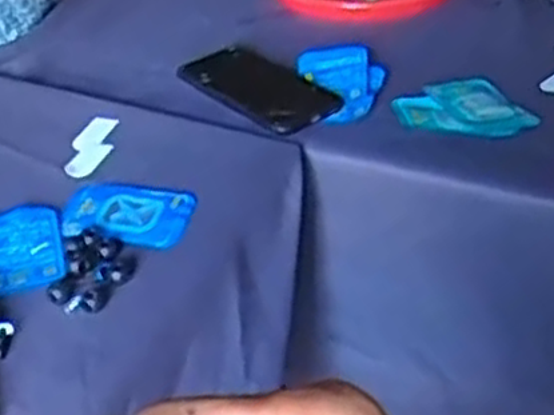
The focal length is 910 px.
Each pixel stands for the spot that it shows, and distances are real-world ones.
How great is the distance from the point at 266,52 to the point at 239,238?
1.006ft

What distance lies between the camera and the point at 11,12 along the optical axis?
3.157 ft

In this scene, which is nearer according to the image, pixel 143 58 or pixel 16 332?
pixel 16 332

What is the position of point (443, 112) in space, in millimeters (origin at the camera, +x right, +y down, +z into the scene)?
(142, -81, 782)

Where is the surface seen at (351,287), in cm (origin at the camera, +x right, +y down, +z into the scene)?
(6.6, 7.1, 81.9)

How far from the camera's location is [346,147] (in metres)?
0.758

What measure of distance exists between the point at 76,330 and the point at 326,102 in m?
0.347

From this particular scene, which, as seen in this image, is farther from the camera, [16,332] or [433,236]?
[433,236]

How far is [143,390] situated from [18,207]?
18.5 centimetres

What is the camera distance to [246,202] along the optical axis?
0.681 metres

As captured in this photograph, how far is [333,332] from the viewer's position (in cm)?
84.6

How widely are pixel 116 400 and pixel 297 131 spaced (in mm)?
304

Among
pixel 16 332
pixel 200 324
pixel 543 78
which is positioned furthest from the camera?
pixel 543 78

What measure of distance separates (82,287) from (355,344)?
1.048 ft

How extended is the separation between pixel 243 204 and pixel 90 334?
0.164 metres

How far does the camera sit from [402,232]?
2.532 ft

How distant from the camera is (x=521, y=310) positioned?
0.757 meters

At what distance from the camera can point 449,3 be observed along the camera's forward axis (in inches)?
39.05

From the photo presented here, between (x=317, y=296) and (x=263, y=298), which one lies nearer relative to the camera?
(x=263, y=298)

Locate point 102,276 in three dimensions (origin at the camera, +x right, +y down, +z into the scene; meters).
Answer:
(-0.119, 0.047, 0.617)

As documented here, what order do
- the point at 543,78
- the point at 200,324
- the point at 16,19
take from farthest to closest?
the point at 16,19
the point at 543,78
the point at 200,324

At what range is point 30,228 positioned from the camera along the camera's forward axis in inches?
26.17

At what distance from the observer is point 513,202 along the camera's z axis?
701 mm
